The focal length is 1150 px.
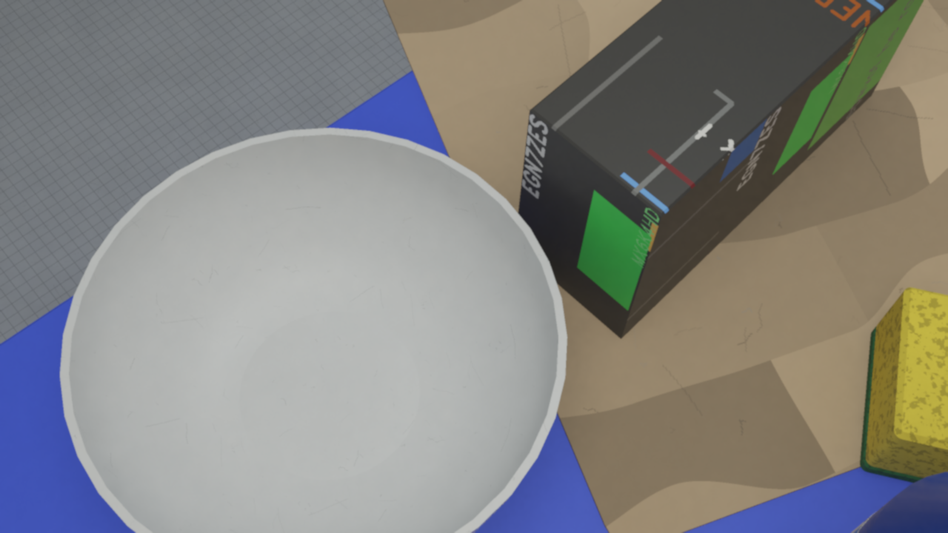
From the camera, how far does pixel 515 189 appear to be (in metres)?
0.495

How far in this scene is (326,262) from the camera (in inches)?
18.37

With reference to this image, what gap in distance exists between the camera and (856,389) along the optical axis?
1.493 ft

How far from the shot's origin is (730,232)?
485 mm

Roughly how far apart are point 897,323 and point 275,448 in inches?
9.39

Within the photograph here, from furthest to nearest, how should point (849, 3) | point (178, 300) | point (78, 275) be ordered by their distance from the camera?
point (78, 275), point (178, 300), point (849, 3)

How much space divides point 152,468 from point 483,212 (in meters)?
0.153

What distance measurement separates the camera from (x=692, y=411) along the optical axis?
1.473 feet

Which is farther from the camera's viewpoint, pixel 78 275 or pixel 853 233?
pixel 78 275

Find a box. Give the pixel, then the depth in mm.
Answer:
(690, 135), 390 mm

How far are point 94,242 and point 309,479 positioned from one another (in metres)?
0.887

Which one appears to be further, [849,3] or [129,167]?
[129,167]

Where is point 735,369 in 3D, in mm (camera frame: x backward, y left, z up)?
(-458, -104, -41)

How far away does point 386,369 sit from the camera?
45.2 cm

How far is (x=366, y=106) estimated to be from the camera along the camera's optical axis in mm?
515

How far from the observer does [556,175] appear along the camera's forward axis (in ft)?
1.348

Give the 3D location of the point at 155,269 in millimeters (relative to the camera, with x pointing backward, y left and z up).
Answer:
(-438, 122, -1)

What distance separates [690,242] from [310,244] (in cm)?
15.1
